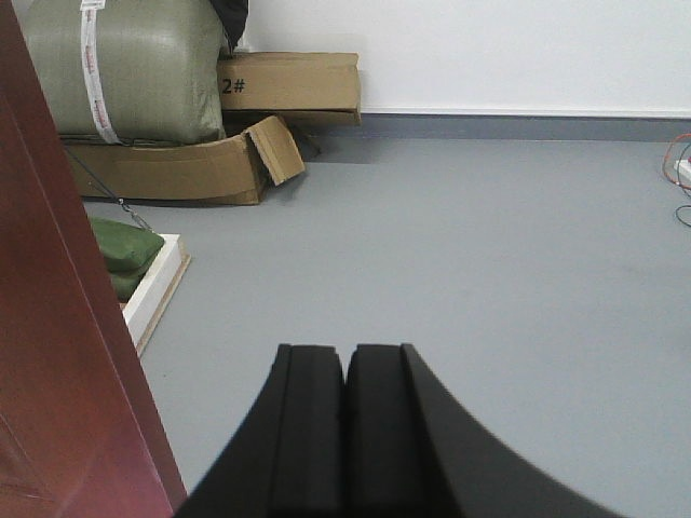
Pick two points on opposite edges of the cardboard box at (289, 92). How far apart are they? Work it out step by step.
Actual span ~ 27.3 cm
Opposite edges: (289, 53), (289, 122)
Apparent span = 122 - 53 = 69 px
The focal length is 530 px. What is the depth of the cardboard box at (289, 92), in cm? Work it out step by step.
Distance = focal length * actual span / apparent span = 530 * 27.3 / 69 = 209.7 cm
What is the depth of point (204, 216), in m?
1.843
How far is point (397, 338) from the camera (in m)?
1.332
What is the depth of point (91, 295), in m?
0.510
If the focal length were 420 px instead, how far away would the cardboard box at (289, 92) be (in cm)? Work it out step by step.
Distance = focal length * actual span / apparent span = 420 * 27.3 / 69 = 166.2 cm
